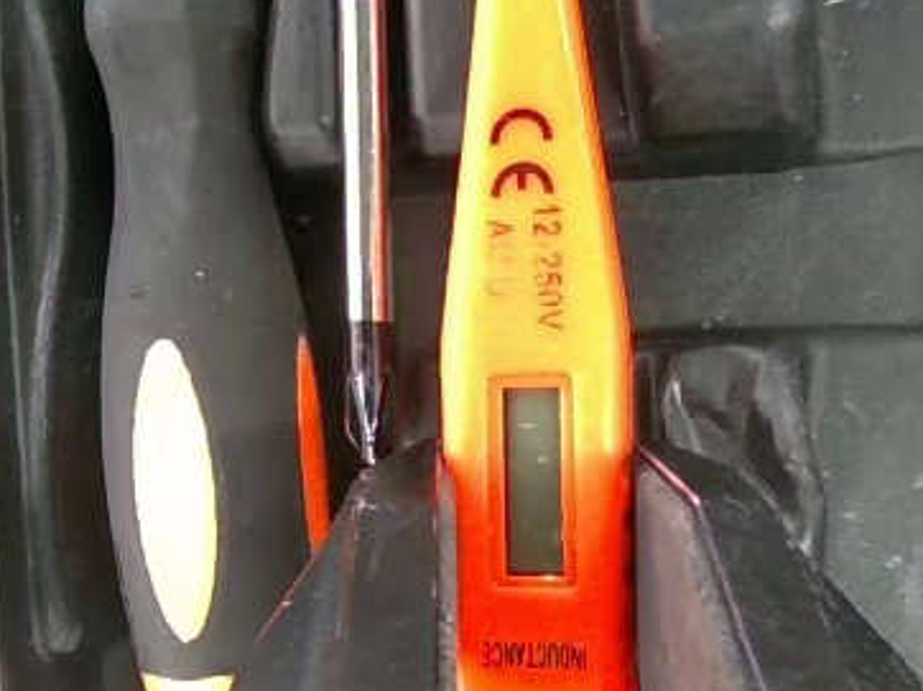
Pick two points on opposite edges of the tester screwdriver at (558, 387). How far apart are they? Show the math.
True span ≈ 1.7 cm
Edge pixels: (442, 389), (630, 386)
Apparent span = √((630 - 442)² + (389 - 386)²) = 188 px
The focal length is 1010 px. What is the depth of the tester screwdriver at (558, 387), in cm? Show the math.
Depth = focal length · true span / apparent span = 1010 · 1.7 / 188 = 9.1 cm
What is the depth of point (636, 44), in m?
0.094
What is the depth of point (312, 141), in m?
0.105
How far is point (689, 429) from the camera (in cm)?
10.4
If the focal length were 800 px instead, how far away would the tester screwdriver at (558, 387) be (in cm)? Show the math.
Depth = focal length · true span / apparent span = 800 · 1.7 / 188 = 7.2 cm
